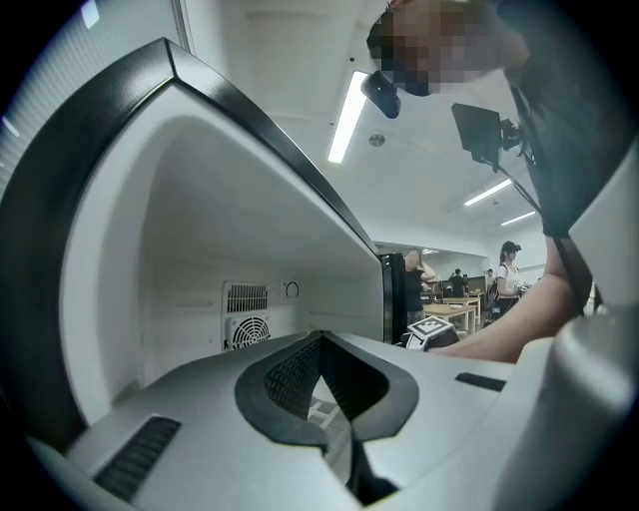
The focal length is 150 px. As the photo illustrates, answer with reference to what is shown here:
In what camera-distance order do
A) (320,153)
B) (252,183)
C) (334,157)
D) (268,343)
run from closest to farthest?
1. (252,183)
2. (268,343)
3. (334,157)
4. (320,153)

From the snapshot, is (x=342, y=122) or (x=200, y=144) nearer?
(x=200, y=144)

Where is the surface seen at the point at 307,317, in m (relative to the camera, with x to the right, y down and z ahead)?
(-0.033, 0.161, 0.391)

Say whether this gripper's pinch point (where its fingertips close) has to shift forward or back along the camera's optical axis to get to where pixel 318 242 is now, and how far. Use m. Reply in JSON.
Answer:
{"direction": "forward", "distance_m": 0.041}

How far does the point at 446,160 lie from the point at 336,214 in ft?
12.43

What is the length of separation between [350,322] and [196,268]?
32.8cm

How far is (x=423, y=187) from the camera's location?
9.393 ft

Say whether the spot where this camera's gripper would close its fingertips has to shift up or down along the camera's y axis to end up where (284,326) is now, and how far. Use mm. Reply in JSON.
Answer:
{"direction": "down", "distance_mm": 107}

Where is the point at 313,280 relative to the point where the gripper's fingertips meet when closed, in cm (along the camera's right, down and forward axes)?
(-2.4, 0.7, 29.2)

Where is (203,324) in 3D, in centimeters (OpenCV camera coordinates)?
(-17.6, 10.1, 18.6)

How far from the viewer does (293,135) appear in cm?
198.2

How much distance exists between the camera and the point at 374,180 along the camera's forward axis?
2843 millimetres

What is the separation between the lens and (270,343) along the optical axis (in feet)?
0.28

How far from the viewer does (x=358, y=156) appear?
93.72 inches

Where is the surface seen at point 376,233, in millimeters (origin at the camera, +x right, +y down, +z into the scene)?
(1228, -543, 3071)

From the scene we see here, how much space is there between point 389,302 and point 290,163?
344 mm

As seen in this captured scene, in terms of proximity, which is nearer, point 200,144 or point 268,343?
point 200,144

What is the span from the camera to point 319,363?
97mm

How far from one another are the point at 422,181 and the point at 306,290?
373.2cm

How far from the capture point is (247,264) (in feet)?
0.86

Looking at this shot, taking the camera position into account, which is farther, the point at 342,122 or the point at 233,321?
the point at 342,122

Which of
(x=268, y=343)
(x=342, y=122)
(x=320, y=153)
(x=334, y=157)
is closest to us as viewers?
(x=268, y=343)

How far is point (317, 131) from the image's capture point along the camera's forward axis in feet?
6.31

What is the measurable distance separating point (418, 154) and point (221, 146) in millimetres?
3461

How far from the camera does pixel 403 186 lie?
2908 mm

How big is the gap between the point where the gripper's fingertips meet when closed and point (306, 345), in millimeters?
28

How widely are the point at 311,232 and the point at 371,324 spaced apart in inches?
11.24
